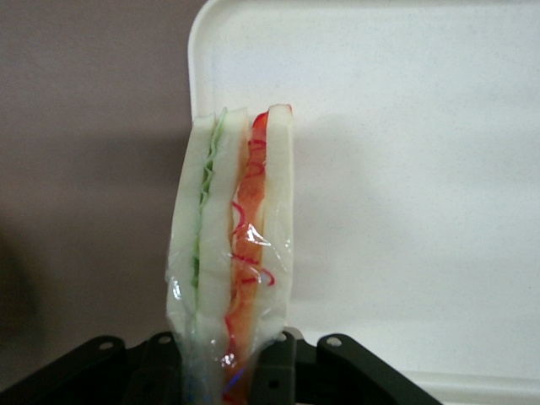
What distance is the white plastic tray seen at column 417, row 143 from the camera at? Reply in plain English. Close to 194 mm.
